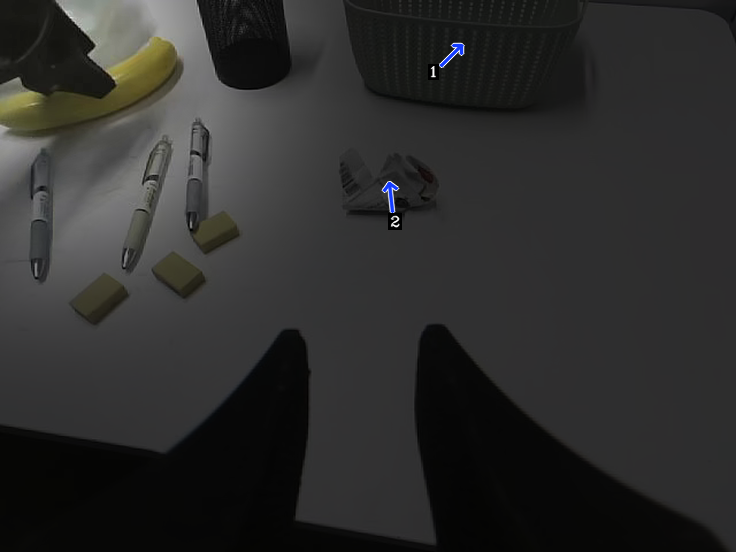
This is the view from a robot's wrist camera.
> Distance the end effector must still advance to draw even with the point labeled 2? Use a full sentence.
The axial distance from the jaws to the point labeled 2 is 31.7 cm.
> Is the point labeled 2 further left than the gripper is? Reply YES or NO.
NO
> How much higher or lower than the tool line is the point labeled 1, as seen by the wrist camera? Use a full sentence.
According to the wrist camera, the point labeled 1 sits relative to the claw's center line at 3.8 cm up.
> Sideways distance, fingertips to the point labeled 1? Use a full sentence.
To line the gripper up with the point labeled 1, it needs to move 8.5 cm to the right.
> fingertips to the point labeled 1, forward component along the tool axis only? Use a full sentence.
The gripper's remaining advance to be level with the point labeled 1 is 38.4 cm.
